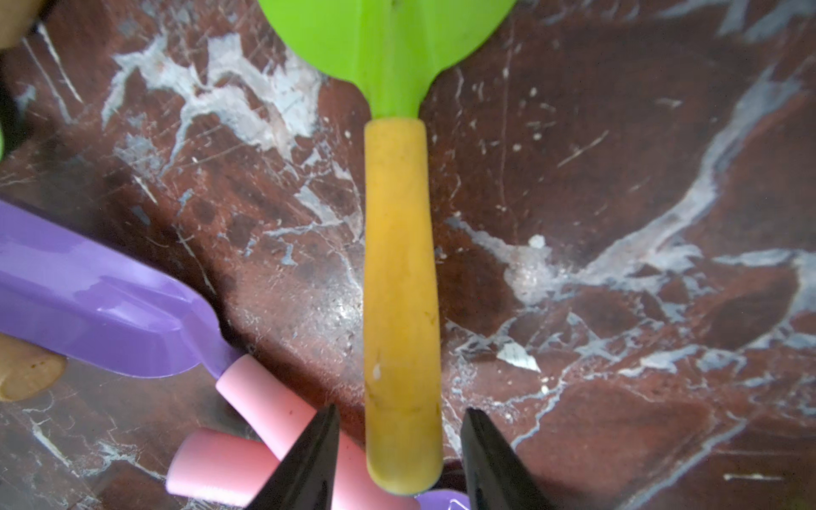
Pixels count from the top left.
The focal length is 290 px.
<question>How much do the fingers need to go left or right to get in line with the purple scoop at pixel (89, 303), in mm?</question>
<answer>left by 129 mm</answer>
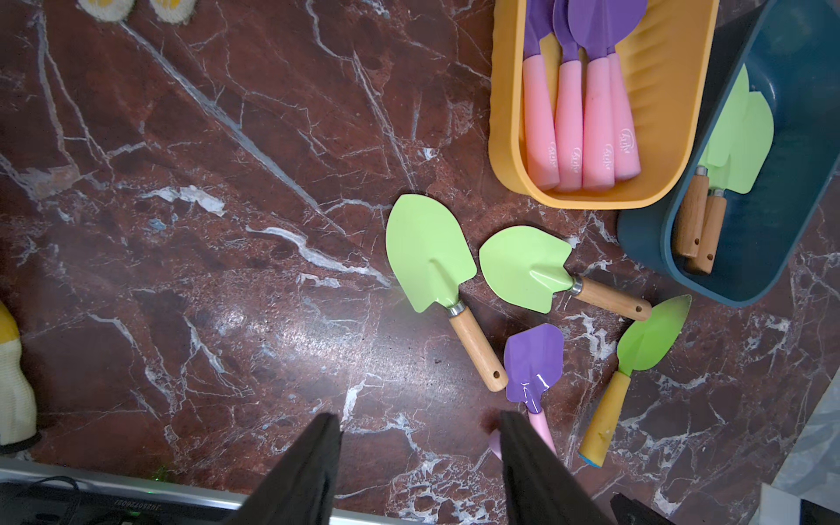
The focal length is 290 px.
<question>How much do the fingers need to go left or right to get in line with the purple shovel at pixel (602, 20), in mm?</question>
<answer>right by 154 mm</answer>
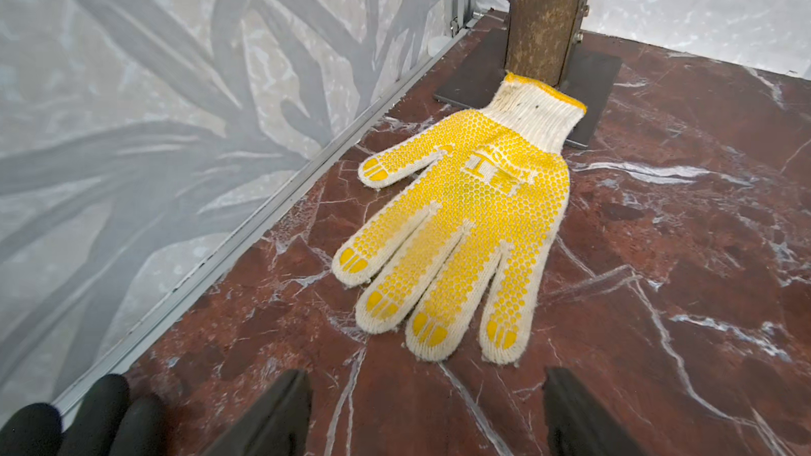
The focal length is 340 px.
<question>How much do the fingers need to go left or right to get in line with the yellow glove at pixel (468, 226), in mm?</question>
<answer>right by 30 mm</answer>
